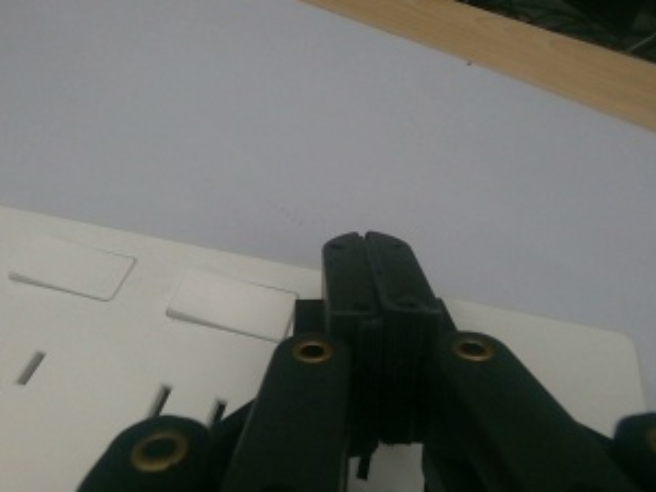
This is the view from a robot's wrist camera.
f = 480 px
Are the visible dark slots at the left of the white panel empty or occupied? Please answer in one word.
Empty

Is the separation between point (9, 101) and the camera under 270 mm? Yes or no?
Yes

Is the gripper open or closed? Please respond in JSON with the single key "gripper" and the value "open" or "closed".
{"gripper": "closed"}

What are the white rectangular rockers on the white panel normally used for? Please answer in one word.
Switching

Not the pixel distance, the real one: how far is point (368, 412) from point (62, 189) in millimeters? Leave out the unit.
147

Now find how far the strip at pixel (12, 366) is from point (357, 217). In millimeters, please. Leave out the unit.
108

